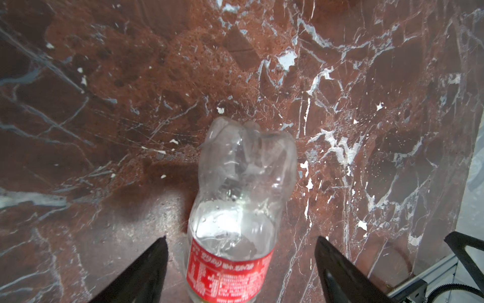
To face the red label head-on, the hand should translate 9 millimeters left and 17 millimeters down.
